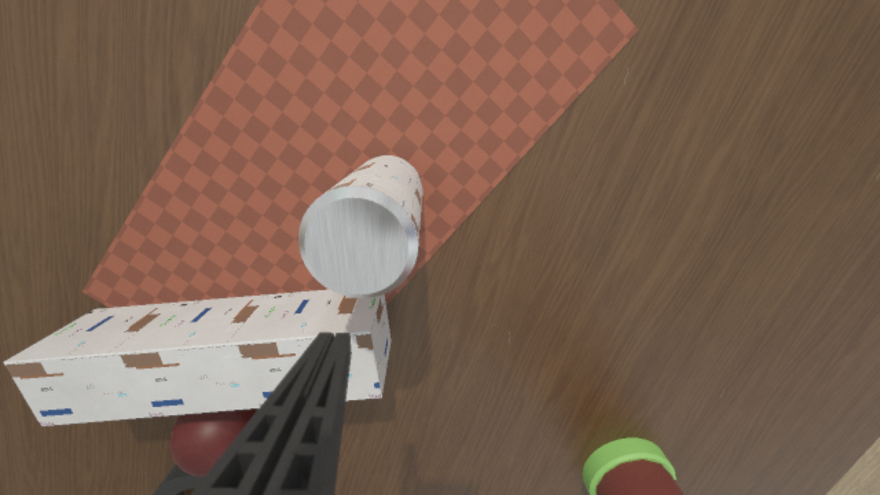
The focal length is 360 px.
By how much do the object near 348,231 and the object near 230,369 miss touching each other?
Roughly 56 mm.
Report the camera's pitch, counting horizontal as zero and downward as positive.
Roughly 70°.
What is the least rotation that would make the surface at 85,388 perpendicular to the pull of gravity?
Roughly 0°.
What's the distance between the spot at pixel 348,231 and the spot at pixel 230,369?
Roughly 169 mm.
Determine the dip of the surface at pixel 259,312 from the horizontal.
Roughly 90°.
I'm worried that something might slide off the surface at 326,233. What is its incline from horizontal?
Roughly 0°.
